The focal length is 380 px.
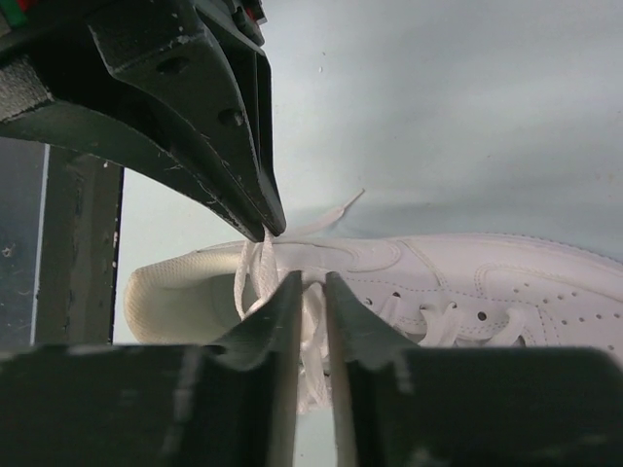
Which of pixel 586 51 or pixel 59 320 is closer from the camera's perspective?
pixel 586 51

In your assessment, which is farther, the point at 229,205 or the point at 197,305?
the point at 197,305

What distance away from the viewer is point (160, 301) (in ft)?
0.70

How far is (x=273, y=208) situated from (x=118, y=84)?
3.05 inches

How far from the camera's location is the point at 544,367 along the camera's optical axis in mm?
33

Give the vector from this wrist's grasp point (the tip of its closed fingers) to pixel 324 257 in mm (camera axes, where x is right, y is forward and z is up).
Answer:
(6, 37, 6)

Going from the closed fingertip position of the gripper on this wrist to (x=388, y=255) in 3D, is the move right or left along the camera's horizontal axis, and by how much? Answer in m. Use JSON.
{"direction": "right", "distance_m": 0.038}

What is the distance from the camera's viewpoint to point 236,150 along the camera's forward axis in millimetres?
130

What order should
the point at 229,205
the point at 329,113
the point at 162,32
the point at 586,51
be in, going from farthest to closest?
the point at 329,113
the point at 586,51
the point at 229,205
the point at 162,32

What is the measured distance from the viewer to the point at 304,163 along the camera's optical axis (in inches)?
11.39

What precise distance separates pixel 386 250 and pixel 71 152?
37.8 centimetres

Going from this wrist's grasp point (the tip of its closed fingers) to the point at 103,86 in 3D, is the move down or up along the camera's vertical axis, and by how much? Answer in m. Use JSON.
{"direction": "up", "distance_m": 0.056}

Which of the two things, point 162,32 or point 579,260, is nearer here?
point 162,32

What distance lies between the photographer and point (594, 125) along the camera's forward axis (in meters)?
0.21

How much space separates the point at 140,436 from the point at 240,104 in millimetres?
99

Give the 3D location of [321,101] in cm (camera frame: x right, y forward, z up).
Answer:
(0.5, 28.6, 10.1)

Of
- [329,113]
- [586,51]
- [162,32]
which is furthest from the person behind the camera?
[329,113]

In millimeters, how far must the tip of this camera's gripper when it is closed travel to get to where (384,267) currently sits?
49

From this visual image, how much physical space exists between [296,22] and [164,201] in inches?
7.59

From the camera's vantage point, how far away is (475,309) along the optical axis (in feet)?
0.55

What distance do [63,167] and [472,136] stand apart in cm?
41.2

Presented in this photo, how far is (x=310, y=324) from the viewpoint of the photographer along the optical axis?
0.16 m

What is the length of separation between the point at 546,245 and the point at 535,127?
74mm

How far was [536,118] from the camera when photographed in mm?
224

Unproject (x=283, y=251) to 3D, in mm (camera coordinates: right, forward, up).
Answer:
(-16, 186, -8)

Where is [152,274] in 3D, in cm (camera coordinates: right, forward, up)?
(-8.9, 20.6, -2.1)

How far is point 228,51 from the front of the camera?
0.12 metres
